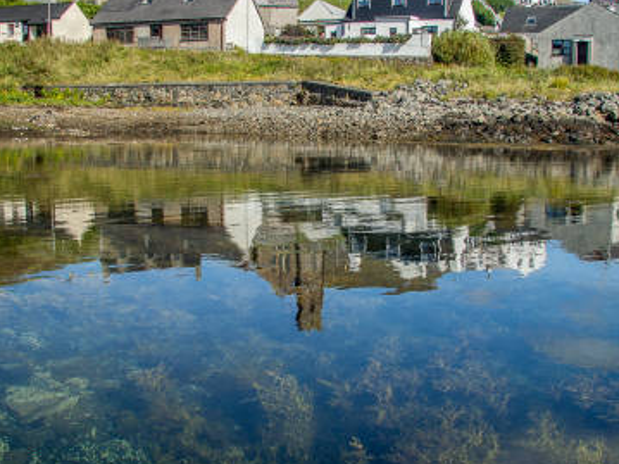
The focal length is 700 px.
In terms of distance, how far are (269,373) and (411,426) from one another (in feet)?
4.69

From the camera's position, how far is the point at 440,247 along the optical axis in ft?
34.5

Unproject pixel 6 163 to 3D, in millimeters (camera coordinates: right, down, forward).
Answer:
(-9946, -2267, 22955)

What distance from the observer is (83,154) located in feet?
86.0

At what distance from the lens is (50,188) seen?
16.9 meters

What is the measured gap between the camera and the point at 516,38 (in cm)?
4876

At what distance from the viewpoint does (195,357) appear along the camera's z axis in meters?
6.40

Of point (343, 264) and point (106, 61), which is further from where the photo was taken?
point (106, 61)

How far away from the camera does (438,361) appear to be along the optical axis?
6291mm

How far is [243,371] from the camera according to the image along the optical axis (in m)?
6.10

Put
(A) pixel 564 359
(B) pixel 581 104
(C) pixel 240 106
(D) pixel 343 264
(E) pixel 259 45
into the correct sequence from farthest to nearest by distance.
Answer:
(E) pixel 259 45 → (C) pixel 240 106 → (B) pixel 581 104 → (D) pixel 343 264 → (A) pixel 564 359

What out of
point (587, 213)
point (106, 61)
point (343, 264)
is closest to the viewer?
point (343, 264)

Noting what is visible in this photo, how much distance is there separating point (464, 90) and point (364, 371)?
33.3 m

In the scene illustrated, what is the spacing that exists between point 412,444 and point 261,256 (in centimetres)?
541

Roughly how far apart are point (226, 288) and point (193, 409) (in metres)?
3.22

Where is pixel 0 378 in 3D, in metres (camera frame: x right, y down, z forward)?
(-2.61, 1.23, 5.98)

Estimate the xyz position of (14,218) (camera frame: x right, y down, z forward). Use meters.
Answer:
(-5.45, -0.26, 12.99)

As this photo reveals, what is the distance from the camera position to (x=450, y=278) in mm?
8887

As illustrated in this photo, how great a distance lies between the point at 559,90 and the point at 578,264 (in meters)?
27.7

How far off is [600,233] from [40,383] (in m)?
9.24

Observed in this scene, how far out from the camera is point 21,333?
6986 millimetres

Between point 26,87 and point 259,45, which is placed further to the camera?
point 259,45

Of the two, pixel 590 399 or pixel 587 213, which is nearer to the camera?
pixel 590 399
